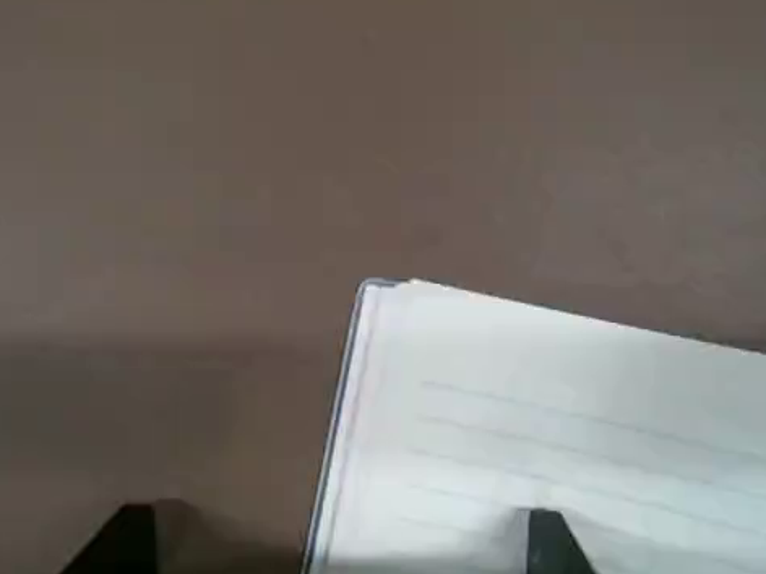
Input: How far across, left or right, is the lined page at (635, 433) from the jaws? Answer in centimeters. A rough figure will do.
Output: About 7 cm to the right.
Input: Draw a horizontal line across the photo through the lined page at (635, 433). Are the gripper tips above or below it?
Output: The gripper tips appear below the lined page at (635, 433) in the photo.
